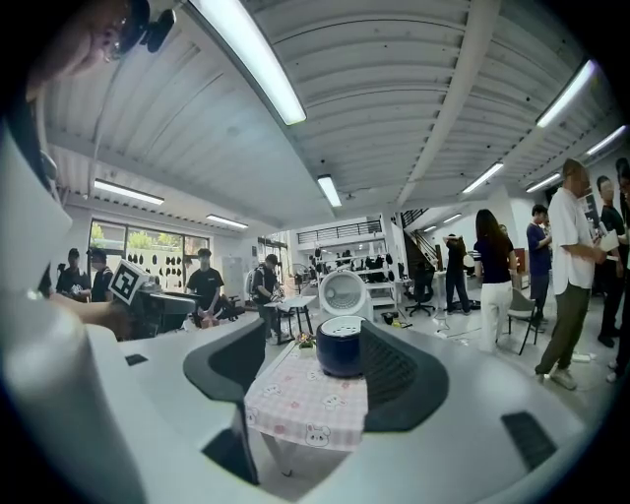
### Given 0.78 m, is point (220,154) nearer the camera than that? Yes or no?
no

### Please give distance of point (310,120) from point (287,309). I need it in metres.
roughly 2.54 m

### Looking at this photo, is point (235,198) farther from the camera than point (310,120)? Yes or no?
yes

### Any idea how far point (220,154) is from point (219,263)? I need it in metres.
roughly 3.55 m

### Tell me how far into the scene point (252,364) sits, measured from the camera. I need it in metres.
roughly 0.08 m

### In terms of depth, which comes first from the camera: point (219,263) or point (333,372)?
point (333,372)

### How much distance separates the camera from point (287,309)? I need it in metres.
roughly 2.14 m

